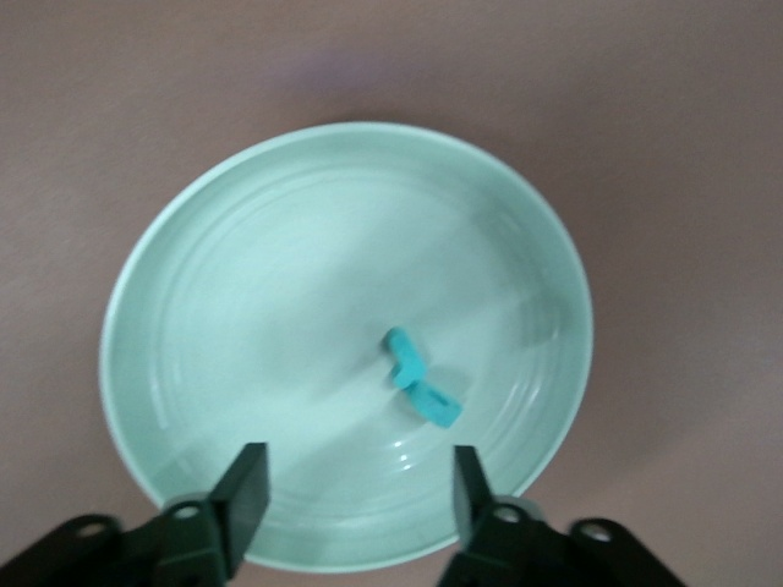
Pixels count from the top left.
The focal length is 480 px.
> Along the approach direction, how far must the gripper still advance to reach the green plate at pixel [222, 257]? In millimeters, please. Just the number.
31
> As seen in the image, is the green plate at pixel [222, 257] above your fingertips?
yes
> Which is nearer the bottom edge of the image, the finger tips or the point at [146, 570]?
the point at [146, 570]
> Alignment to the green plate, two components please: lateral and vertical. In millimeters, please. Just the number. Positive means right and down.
[-57, -72]
